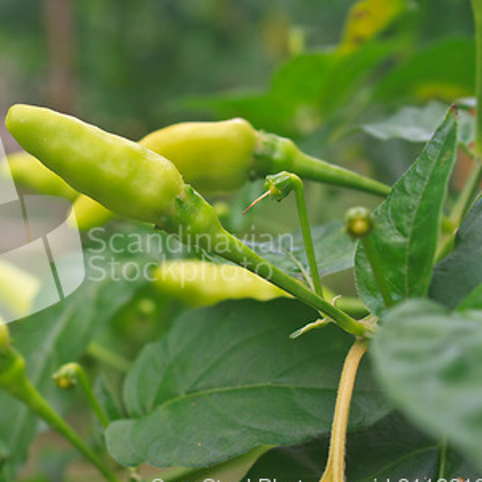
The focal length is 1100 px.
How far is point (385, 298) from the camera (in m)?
0.151
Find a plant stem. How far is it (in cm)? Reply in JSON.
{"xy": [42, 409], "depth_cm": 19.5}
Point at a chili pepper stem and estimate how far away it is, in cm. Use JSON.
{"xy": [241, 253], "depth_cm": 15.1}
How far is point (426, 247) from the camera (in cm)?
14.8
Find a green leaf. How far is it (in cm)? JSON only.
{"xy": [234, 386], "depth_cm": 16.5}
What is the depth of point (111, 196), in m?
0.152
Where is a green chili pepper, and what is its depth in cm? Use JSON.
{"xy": [146, 192], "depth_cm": 15.2}
